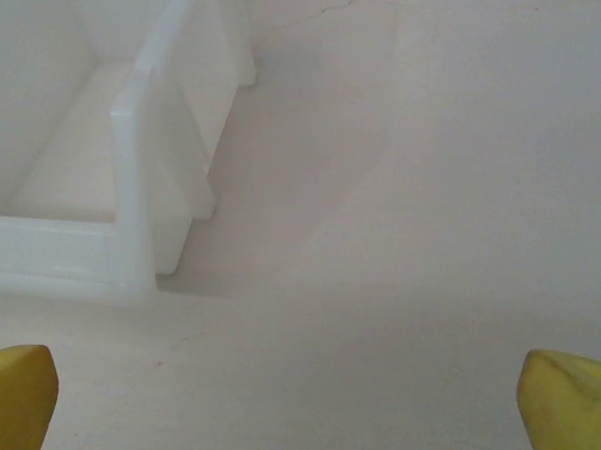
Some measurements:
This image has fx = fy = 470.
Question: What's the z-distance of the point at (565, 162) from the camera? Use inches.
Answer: 7.8 in

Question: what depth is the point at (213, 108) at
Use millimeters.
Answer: 215 mm

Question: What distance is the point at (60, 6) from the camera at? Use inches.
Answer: 9.7 in

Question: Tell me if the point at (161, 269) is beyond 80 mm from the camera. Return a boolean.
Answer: true

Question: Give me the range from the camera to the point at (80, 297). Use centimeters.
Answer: 15.8 cm

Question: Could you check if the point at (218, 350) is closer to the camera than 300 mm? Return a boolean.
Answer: true

